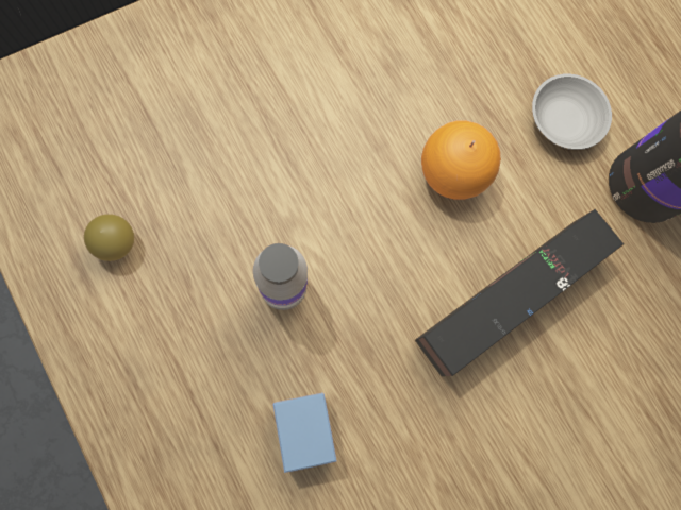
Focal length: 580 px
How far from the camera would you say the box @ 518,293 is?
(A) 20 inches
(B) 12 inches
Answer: (A)
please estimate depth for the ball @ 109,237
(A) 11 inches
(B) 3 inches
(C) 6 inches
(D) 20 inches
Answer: (D)
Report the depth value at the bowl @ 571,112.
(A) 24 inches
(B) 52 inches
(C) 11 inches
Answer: (A)
